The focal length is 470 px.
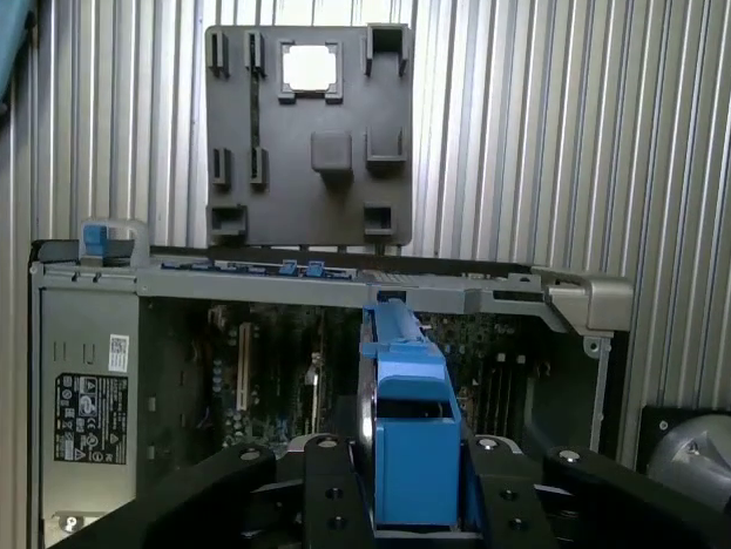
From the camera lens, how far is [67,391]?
31.8 centimetres

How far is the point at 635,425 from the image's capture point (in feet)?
1.67

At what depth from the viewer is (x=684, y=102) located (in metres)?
0.48

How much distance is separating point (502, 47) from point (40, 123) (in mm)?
473

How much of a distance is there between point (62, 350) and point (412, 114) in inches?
14.48

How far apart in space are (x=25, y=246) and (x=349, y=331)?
0.34 m

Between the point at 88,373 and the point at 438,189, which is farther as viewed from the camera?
the point at 438,189

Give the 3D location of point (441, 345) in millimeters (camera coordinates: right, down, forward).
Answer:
(78, 72, 471)

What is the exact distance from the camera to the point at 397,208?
47.3 centimetres

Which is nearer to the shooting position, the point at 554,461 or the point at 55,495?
the point at 554,461

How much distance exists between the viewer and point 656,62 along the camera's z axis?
47.4cm

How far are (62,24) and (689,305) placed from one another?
710 mm

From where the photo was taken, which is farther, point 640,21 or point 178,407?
point 640,21

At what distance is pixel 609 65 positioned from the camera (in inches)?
18.56

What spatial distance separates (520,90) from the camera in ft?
1.54

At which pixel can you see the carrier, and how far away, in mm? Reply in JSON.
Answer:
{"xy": [412, 405], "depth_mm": 117}

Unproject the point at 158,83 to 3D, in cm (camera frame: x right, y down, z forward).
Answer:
(-20.8, -19.2, 46.5)

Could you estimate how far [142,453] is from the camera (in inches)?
13.11
